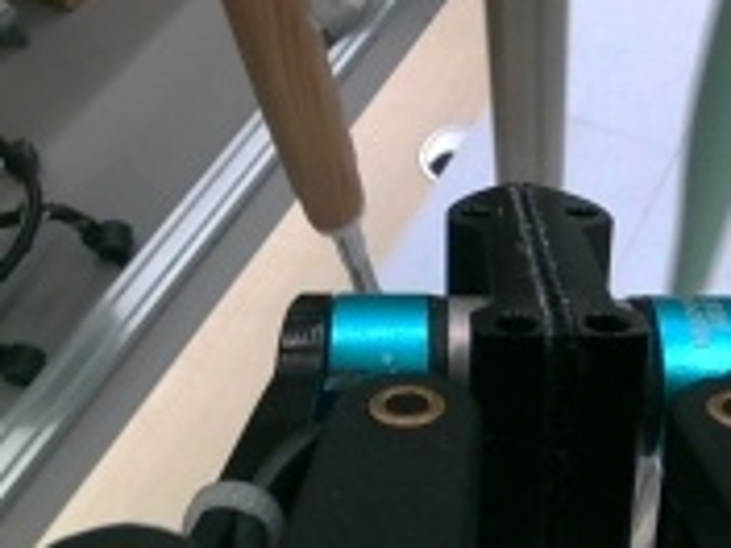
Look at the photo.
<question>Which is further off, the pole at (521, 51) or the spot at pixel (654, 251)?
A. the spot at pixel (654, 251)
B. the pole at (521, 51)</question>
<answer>A</answer>
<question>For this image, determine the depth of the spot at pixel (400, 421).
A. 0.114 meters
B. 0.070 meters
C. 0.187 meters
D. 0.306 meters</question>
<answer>B</answer>
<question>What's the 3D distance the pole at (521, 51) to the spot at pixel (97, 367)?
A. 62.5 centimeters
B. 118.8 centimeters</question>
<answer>B</answer>
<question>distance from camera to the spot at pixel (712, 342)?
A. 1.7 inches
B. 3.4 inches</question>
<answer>B</answer>
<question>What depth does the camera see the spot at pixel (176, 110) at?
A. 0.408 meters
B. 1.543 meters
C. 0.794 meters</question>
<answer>B</answer>
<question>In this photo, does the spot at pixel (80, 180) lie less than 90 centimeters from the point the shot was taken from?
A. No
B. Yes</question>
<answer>A</answer>
